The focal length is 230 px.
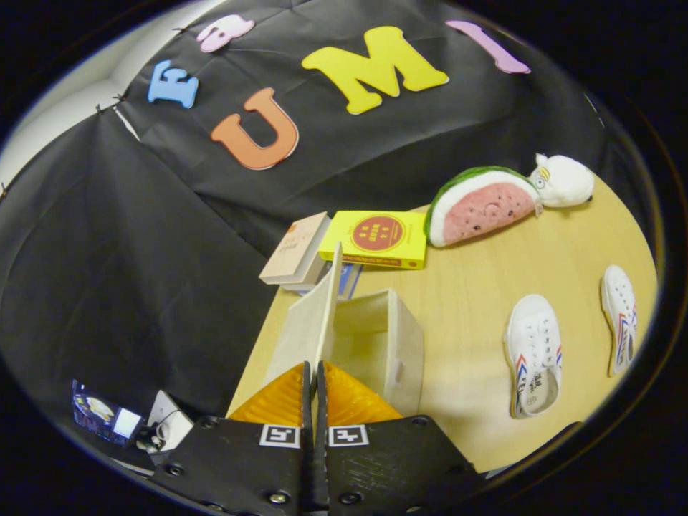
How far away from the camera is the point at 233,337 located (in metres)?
0.936

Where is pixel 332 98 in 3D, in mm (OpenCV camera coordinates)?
(-20, -591, 570)

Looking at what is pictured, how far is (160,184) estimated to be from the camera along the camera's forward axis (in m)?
0.726

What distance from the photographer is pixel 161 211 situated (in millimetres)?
735

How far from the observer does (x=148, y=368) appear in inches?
24.22

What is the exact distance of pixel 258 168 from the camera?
79.2cm

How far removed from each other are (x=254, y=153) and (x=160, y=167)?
48.3cm

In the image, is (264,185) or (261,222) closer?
(264,185)

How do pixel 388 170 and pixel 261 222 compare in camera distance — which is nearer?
pixel 388 170

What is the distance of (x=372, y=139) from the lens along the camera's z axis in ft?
2.164

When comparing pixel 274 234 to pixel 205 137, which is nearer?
pixel 205 137

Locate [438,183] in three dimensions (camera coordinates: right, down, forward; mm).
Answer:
(336, -294, 719)

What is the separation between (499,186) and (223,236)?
3.443 feet

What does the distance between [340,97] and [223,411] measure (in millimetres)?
1639

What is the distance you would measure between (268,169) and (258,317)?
0.782m

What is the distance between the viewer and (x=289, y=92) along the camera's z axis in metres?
0.558

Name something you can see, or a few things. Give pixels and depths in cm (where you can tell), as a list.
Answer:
- storage box (383, 344)
- small white plush (564, 180)
- watermelon plush (481, 203): 43.2 cm
- desk (472, 287): 42.4 cm

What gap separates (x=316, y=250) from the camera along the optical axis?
644 mm
